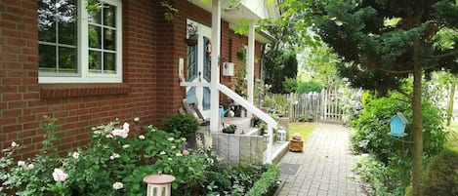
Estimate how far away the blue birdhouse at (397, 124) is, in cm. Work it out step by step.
Edges: (397, 112), (397, 137)
Actual span ≈ 30.4 cm
Span in pixels = 137 − 112 = 25 px
Focal length ≈ 340 px
Depth = focal length × actual span ÷ span in pixels = 340 × 30.4 ÷ 25 = 413.4 cm
